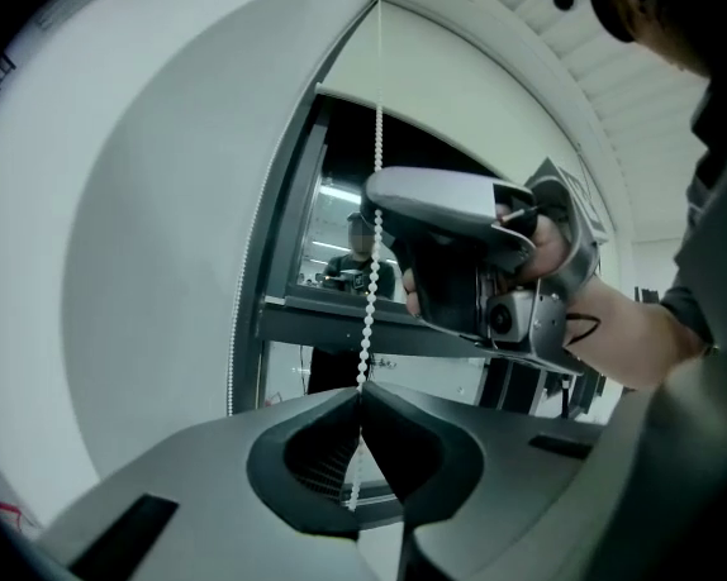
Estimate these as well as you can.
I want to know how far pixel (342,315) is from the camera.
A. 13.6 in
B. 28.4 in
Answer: A
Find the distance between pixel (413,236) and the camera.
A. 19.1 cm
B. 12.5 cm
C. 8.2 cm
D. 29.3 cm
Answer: B
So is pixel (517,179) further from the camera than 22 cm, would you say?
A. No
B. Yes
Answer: B
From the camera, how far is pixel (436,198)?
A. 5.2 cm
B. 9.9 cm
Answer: B
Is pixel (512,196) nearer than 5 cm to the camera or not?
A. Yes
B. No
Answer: B
